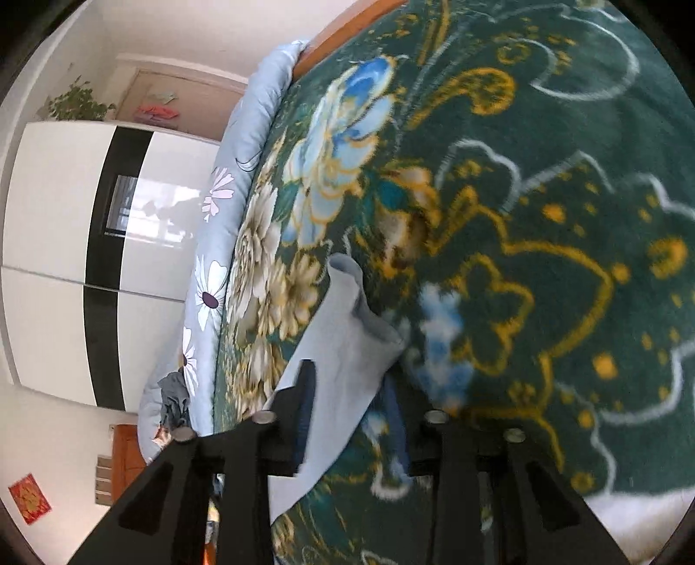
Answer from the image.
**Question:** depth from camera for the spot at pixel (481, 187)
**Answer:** 8.8 centimeters.

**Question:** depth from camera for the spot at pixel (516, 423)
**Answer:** 6.7 centimeters.

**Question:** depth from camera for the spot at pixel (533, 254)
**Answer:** 7.0 centimeters.

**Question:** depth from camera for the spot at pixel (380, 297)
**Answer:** 13.4 centimeters.

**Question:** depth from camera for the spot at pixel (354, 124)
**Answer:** 17.9 centimeters.

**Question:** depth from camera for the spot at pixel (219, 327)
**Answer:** 51.9 centimeters.

